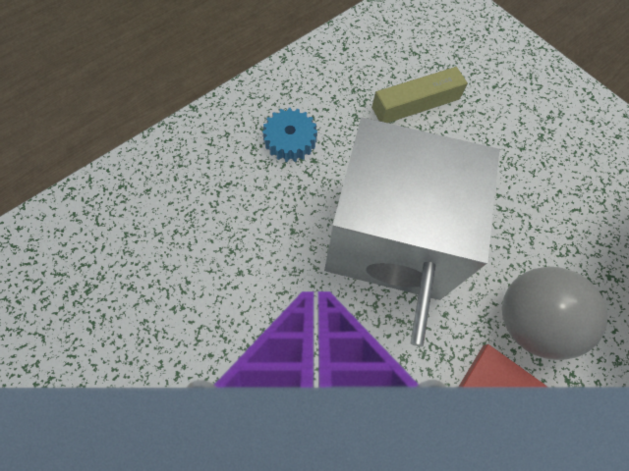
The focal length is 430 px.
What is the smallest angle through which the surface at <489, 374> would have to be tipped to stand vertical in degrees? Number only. 90
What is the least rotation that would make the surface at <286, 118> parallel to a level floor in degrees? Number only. 0
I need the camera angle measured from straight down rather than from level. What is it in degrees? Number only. 22
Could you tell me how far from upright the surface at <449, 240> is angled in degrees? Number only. 90
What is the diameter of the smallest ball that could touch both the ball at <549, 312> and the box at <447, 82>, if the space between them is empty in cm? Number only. 15.2
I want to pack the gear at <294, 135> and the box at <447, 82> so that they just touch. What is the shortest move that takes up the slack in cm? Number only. 5.2
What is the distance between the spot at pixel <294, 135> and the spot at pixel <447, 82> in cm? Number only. 13.0
